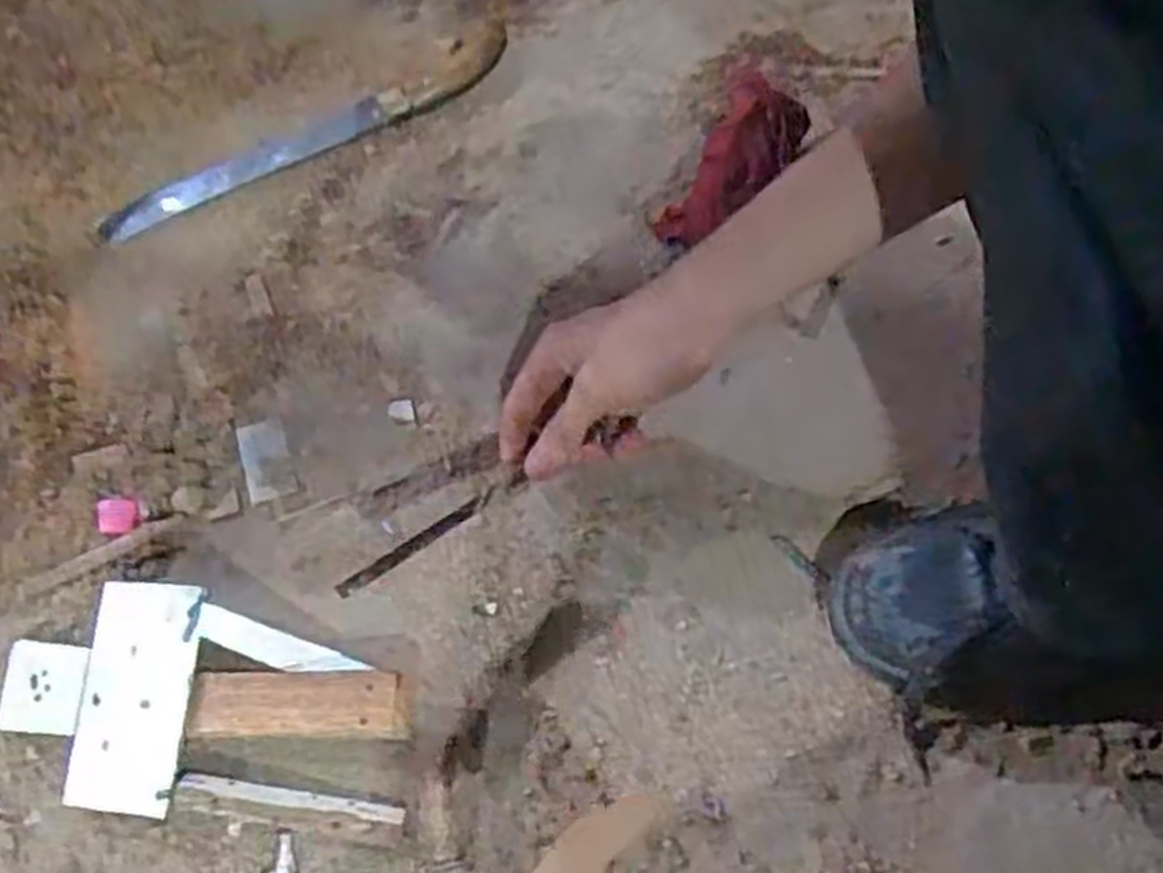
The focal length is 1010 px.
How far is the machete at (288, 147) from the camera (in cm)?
70.8
